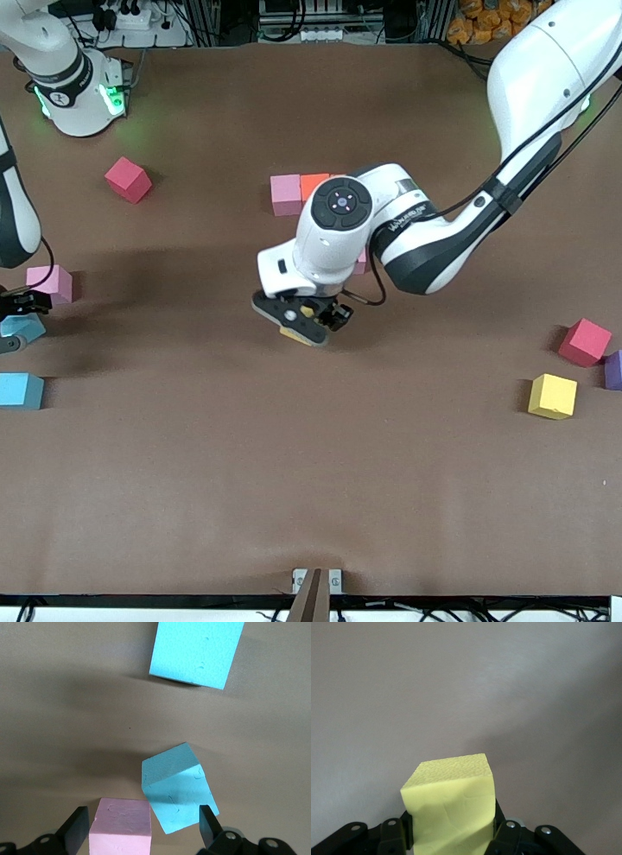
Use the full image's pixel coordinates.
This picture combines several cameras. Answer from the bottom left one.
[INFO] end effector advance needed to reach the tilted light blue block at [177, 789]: 0.010 m
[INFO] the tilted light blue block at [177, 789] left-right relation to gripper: right
